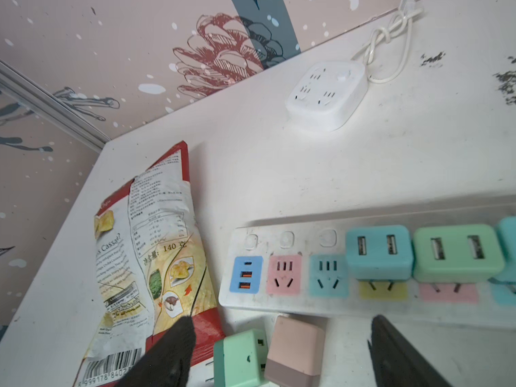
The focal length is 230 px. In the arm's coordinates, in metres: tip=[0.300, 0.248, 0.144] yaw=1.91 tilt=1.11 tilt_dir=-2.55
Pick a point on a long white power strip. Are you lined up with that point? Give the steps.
Long white power strip: pixel (313, 239)
Going straight down, the gripper lands at: (349, 341)
Offset right in the picture ≈ -0.014 m
Offset up in the picture ≈ 0.078 m
Picture right, in the arm's axes = (cos(yaw), sin(yaw)) = (cos(1.91), sin(1.91)) = (-0.333, 0.943)
Picture up, in the arm's axes = (-sin(yaw), cos(yaw)) = (-0.943, -0.333)
Move = offset right × picture right + offset up × picture up = -0.014 × (-0.333, 0.943) + 0.078 × (-0.943, -0.333) = (-0.069, -0.039) m
Goal = tip + move = (0.300, 0.248) + (-0.069, -0.039) = (0.231, 0.209) m
Length of the move = √((-0.069)² + (-0.039)²) = 0.079 m
Lined up (within 0.02 m)? 0.079 ≥ 0.02, so no
